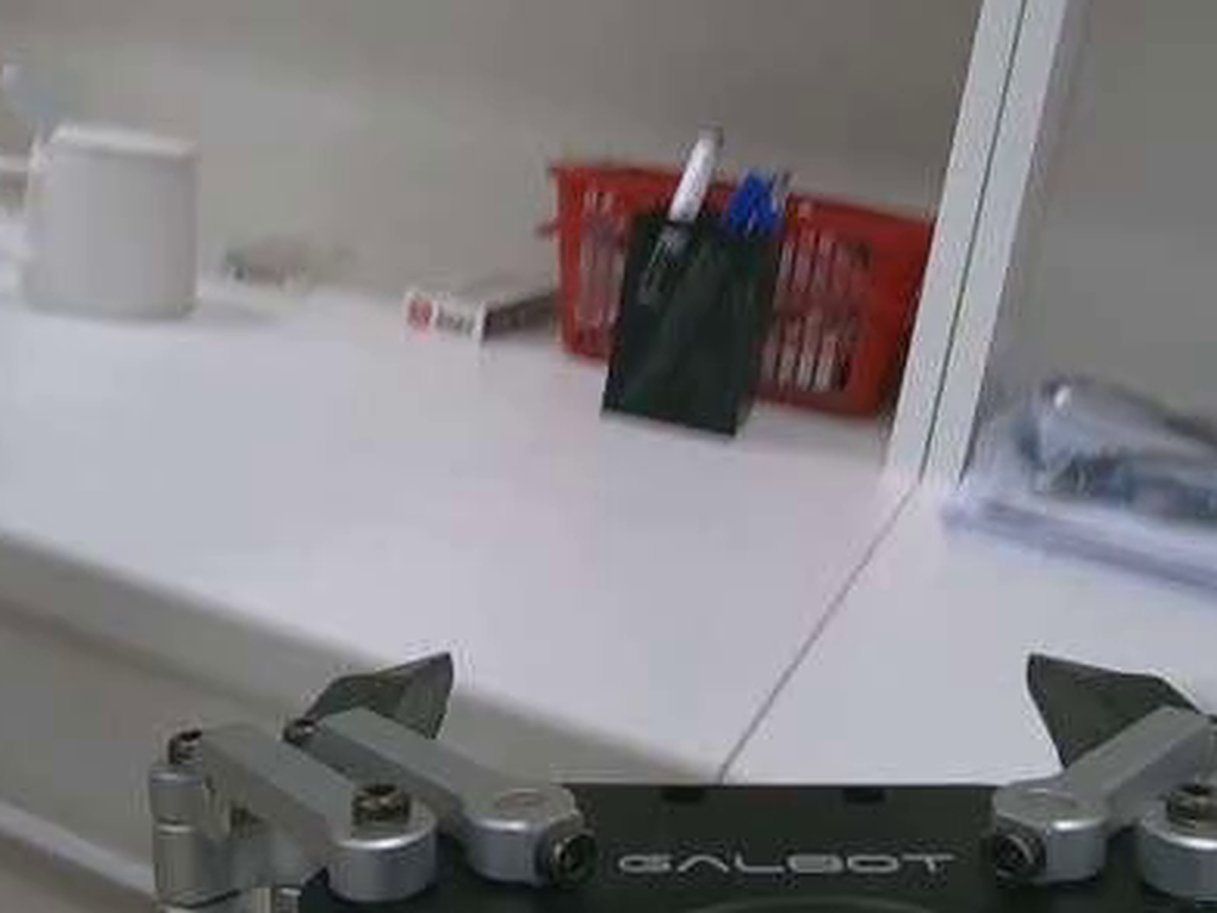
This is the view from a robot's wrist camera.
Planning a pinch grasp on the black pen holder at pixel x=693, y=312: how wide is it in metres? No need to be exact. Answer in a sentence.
The true width of the black pen holder at pixel x=693, y=312 is 0.08 m.
